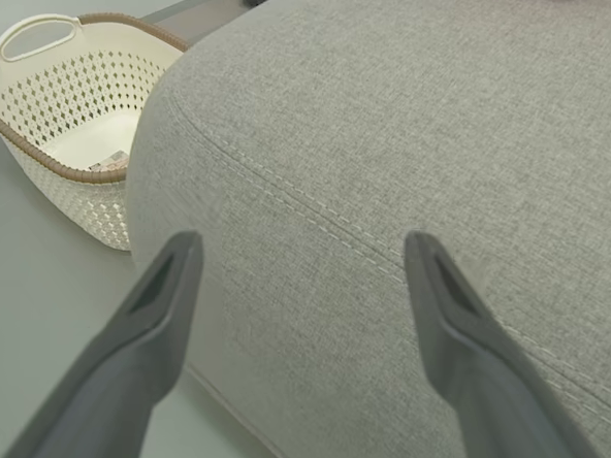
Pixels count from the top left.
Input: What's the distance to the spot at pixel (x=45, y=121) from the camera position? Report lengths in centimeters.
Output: approximately 65.2 cm
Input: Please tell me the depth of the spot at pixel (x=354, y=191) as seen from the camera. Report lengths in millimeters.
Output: approximately 217 mm
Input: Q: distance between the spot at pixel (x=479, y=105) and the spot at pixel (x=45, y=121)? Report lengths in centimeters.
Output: approximately 60.4 cm
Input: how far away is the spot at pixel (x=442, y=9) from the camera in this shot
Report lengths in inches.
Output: approximately 11.3 in
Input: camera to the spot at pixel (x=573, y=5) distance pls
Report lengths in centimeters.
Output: approximately 28.8 cm
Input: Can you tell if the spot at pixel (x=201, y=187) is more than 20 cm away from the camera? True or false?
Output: true
